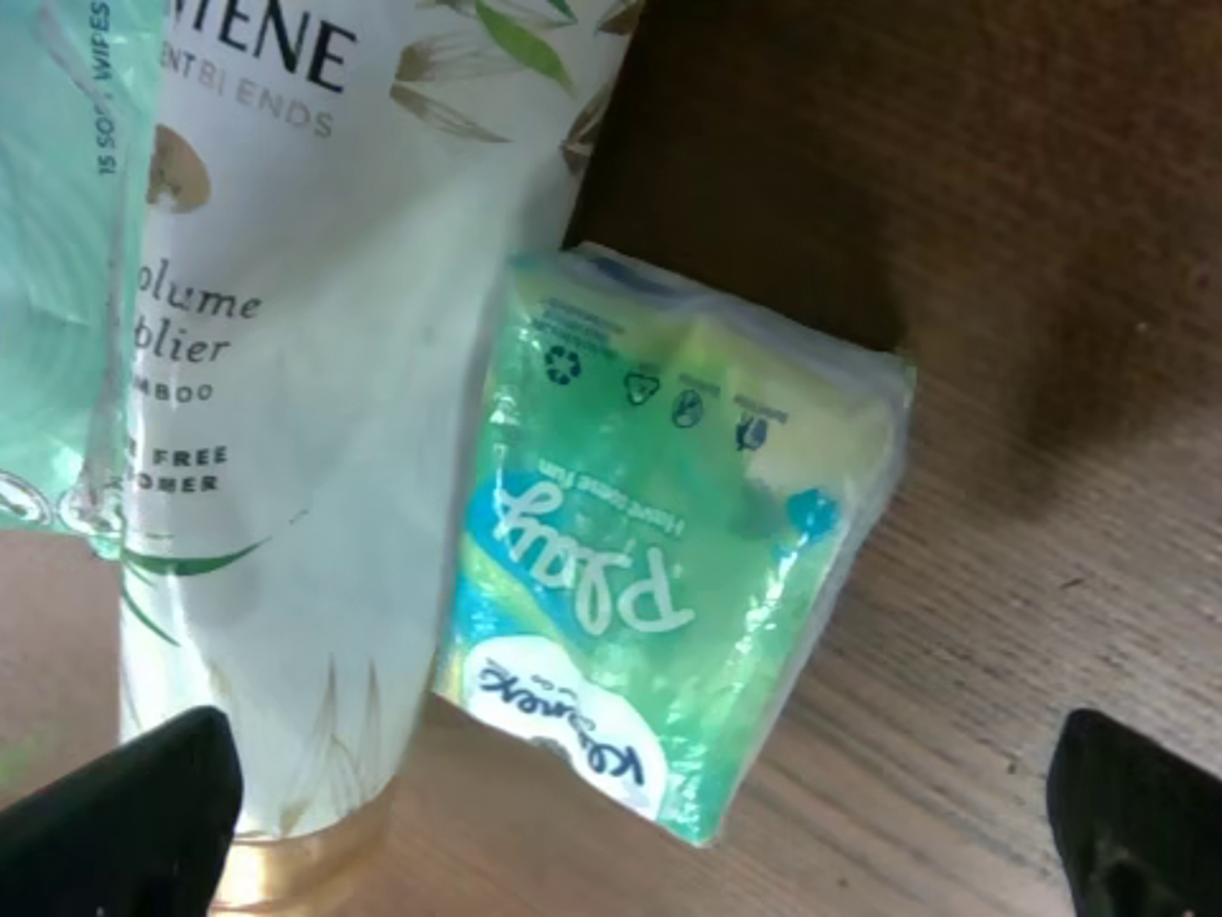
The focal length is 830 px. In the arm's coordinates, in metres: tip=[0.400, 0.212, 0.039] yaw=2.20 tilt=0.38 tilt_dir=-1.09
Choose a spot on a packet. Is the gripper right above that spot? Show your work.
Packet: at (693, 447)
Spot straight below the gripper: (667, 694)
Offset right in the picture ≈ 0.003 m
Offset up in the picture ≈ 0.034 m
Picture right, in the arm's axes = (cos(yaw), sin(yaw)) = (cos(2.20), sin(2.20)) = (-0.589, 0.808)
Picture up, in the arm's axes = (-sin(yaw), cos(yaw)) = (-0.808, -0.589)
Move = offset right * picture right + offset up * picture up = 0.003 * (-0.589, 0.808) + 0.034 * (-0.808, -0.589) = (-0.029, -0.018) m
Target = tip + move = (0.400, 0.212) + (-0.029, -0.018) = (0.371, 0.194) m
Length of the move = sqrt((-0.029)^2 + (-0.018)^2) = 0.034 m
Lined up (within 0.02 m)? 0.034 >= 0.02, so no
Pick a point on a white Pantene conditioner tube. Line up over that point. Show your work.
White Pantene conditioner tube: at (380, 123)
Spot straight below the gripper: (667, 694)
Offset right in the picture ≈ -0.029 m
Offset up in the picture ≈ 0.068 m
Picture right, in the arm's axes = (cos(yaw), sin(yaw)) = (cos(2.20), sin(2.20)) = (-0.589, 0.808)
Picture up, in the arm's axes = (-sin(yaw), cos(yaw)) = (-0.808, -0.589)
Move = offset right * picture right + offset up * picture up = -0.029 * (-0.589, 0.808) + 0.068 * (-0.808, -0.589) = (-0.038, -0.063) m
Target = tip + move = (0.400, 0.212) + (-0.038, -0.063) = (0.362, 0.149) m
Length of the move = sqrt((-0.038)^2 + (-0.063)^2) = 0.074 m
Lined up before the move (within 0.02 m)? 0.074 >= 0.02, so no
